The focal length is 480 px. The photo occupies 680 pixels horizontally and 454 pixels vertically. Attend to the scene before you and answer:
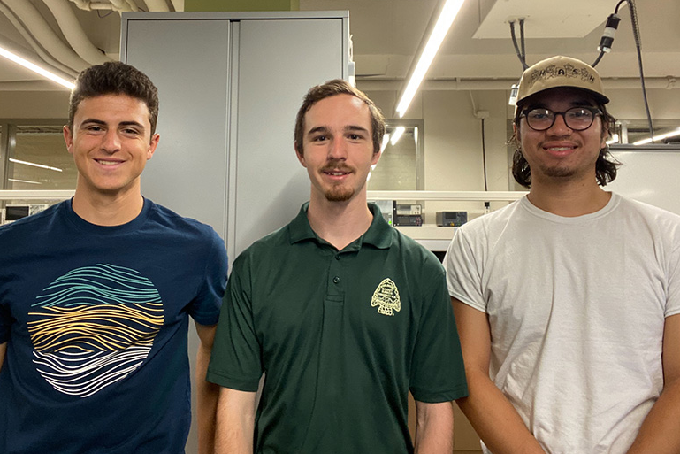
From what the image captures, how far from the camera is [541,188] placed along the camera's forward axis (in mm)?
1331

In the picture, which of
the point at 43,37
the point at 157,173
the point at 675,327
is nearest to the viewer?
the point at 675,327

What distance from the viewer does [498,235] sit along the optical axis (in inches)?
52.6

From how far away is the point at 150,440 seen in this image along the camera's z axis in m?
1.20

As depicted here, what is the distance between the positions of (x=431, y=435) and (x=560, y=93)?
0.93m

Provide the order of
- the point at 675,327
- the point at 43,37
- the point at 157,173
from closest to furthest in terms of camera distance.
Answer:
the point at 675,327 < the point at 157,173 < the point at 43,37

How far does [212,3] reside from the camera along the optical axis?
7.96ft

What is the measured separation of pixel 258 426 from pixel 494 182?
5.86m

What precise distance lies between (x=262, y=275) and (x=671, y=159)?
172 centimetres

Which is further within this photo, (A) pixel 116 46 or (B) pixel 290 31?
(A) pixel 116 46

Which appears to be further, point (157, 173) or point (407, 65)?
point (407, 65)

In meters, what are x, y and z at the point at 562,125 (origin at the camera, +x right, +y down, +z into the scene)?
(0.58, -0.27, 1.27)

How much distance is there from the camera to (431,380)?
116 cm

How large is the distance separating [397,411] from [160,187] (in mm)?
1334

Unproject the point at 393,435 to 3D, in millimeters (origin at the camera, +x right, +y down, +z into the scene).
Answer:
(123, 477, 1126)

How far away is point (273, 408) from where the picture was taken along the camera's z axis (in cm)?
114

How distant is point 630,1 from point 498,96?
163 inches

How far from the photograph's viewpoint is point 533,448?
113 centimetres

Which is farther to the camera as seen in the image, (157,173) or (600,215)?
(157,173)

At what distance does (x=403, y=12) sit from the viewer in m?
4.93

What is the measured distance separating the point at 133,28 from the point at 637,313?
2.07 meters

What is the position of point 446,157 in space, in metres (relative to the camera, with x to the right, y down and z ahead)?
(1.44, -0.94, 6.53)

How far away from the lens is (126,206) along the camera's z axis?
1.29m
